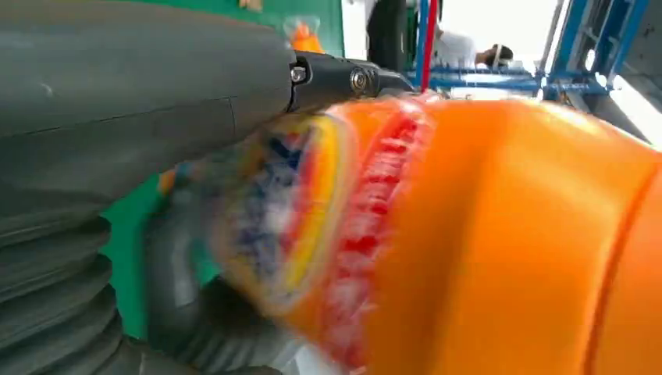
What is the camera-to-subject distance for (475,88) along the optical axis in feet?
7.187

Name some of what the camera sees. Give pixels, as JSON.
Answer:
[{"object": "bottle", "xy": [508, 235]}]

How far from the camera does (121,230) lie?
0.288 meters

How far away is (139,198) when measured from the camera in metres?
0.303
